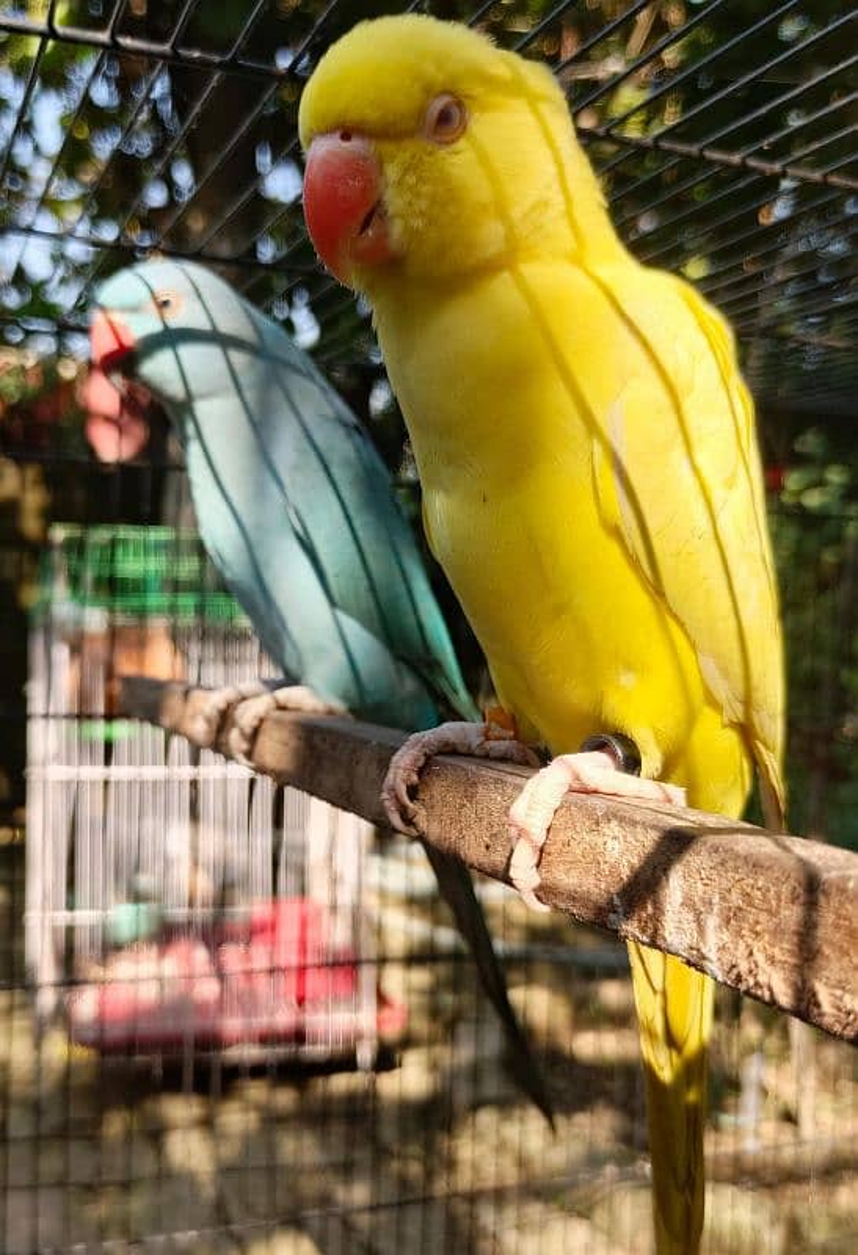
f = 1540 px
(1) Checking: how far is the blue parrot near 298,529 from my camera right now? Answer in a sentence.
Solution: The blue parrot near 298,529 sits about 0.535 meters away.
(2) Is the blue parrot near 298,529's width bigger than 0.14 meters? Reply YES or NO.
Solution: NO.
